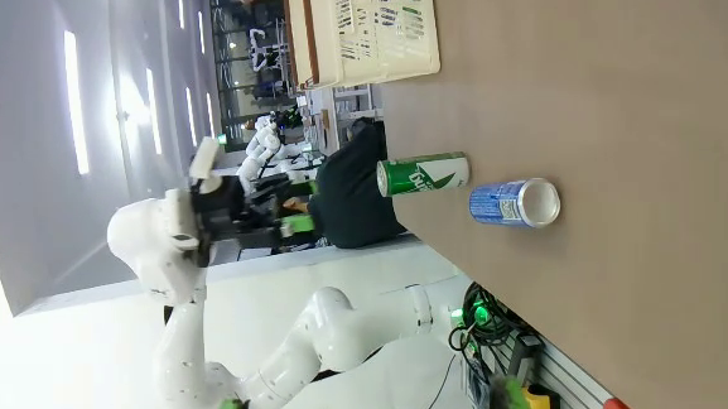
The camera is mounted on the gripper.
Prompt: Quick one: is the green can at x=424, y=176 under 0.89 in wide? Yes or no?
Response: No

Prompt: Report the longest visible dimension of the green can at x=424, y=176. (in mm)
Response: About 140 mm, I think.

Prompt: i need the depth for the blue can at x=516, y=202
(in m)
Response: Its depth is about 0.452 m.

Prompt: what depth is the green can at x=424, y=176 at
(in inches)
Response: Roughly 25.2 in from the viewpoint.

